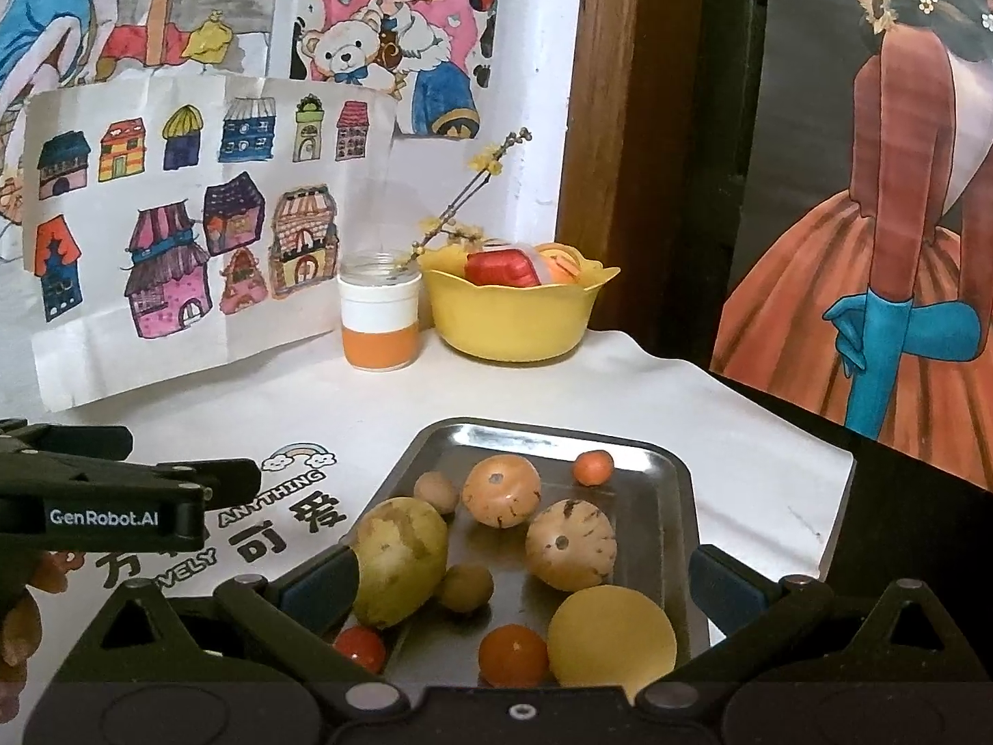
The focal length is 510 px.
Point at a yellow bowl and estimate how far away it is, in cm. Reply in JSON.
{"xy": [496, 323], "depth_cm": 49.0}
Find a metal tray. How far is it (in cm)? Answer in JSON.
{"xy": [648, 502], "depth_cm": 35.8}
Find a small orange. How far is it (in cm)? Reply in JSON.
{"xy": [511, 653], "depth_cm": 21.7}
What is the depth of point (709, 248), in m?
0.732
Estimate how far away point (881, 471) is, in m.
0.677
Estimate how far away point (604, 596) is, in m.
0.217
